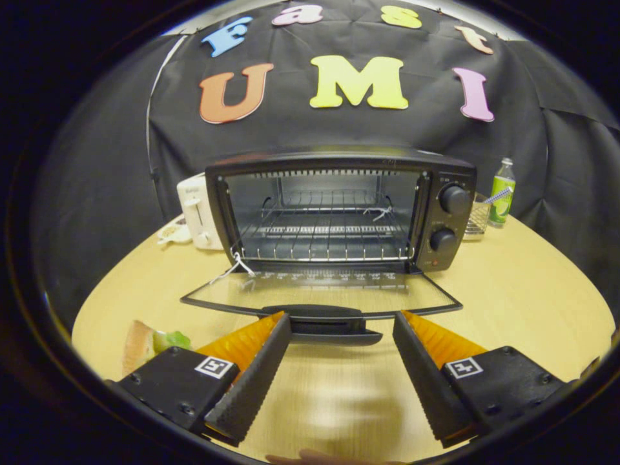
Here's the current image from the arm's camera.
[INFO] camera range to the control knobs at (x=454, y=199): 20.0 centimeters.
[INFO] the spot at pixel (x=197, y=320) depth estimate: 24.0 centimeters.
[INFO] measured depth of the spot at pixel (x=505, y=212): 36.6 centimeters.
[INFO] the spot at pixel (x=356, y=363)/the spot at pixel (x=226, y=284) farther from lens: The spot at pixel (x=226, y=284).
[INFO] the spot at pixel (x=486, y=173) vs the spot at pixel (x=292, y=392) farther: The spot at pixel (x=486, y=173).
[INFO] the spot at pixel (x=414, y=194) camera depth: 23.3 centimeters.
